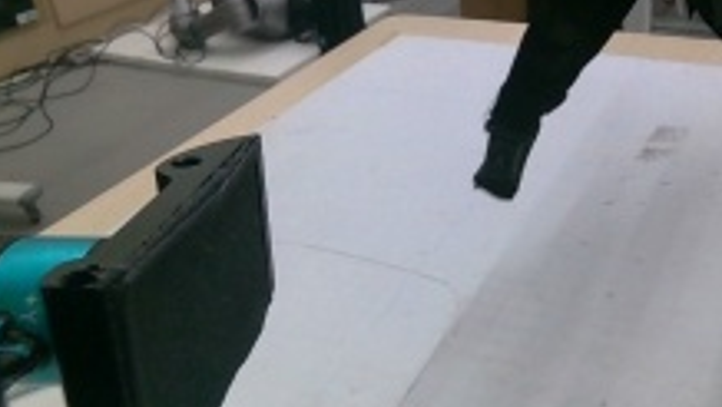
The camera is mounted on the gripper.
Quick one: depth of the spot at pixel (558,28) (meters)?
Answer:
0.24 m
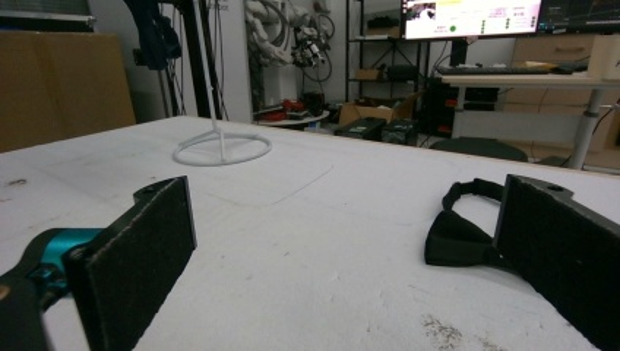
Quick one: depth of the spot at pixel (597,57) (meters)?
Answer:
1.14 m
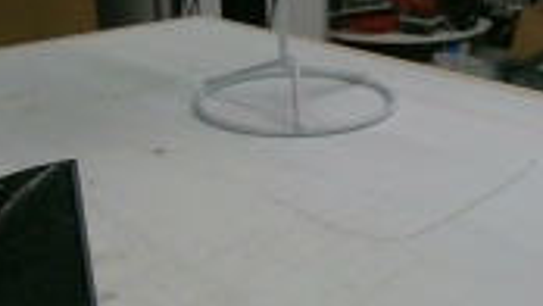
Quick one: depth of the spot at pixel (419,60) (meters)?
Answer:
2.95 m
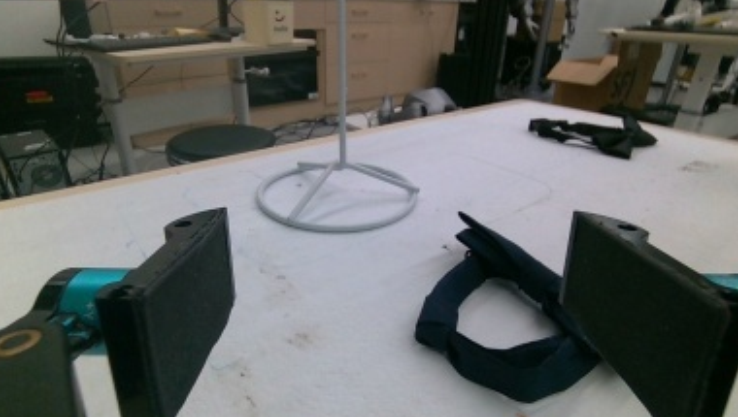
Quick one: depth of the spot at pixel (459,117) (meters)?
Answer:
0.62 m
